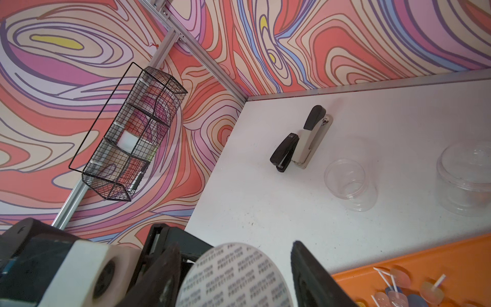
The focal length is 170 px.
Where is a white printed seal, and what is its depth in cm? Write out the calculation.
Pixel: (234, 276)
Edges: (187, 274), (281, 274)
Span in the image = 281 - 187 = 94 px
True span ≈ 4.8 cm
Depth = focal length · true span / span in the image = 170 · 4.8 / 94 = 8.7 cm
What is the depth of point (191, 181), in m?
0.764
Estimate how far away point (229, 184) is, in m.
0.634
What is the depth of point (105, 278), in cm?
10.5
